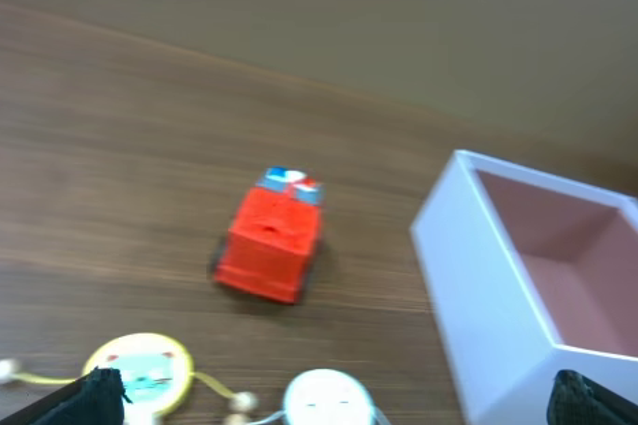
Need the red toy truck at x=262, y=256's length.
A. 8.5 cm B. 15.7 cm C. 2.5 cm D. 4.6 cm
A. 8.5 cm
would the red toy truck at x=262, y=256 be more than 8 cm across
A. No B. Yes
A. No
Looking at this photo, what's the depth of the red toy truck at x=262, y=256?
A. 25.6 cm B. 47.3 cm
A. 25.6 cm
